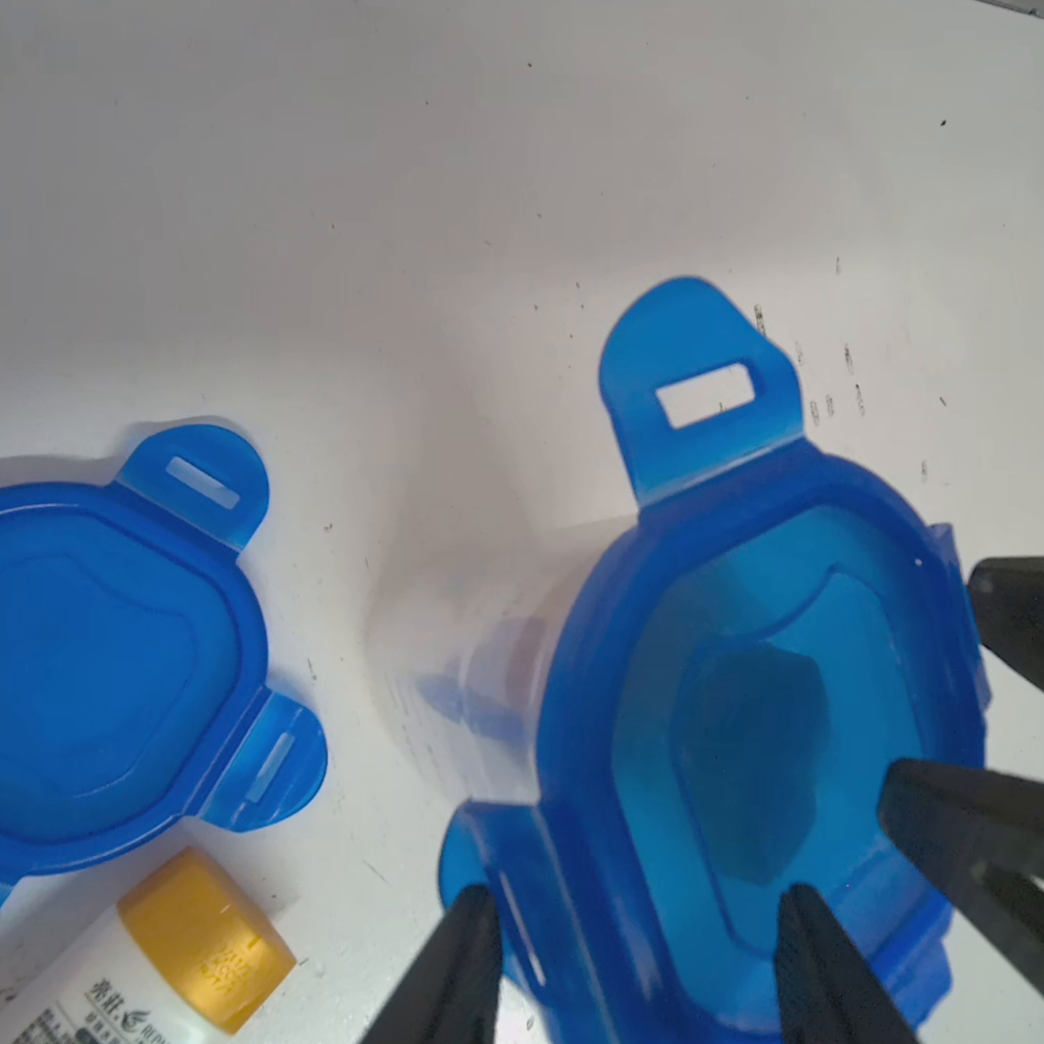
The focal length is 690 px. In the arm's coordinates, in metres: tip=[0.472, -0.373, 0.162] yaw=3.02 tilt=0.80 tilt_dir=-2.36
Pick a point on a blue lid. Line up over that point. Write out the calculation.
Blue lid: at (41, 705)
Spot straight below the gripper: (607, 905)
Error right in the picture ≈ -0.078 m
Error up in the picture ≈ 0.017 m
Picture right, in the arm's axes = (cos(yaw), sin(yaw)) = (cos(3.02), sin(3.02)) = (-0.993, 0.121)
Picture up, in the arm's axes = (-sin(yaw), cos(yaw)) = (-0.121, -0.993)
Move = error right × picture right + error up × picture up = -0.078 × (-0.993, 0.121) + 0.017 × (-0.121, -0.993) = (0.075, -0.026) m
New position = tip + move = (0.472, -0.373) + (0.075, -0.026) = (0.547, -0.399) m
Length of the move = √(0.075² + (-0.026)²) = 0.079 m
Already lined up (within 0.02 m)? 0.079 ≥ 0.02, so no
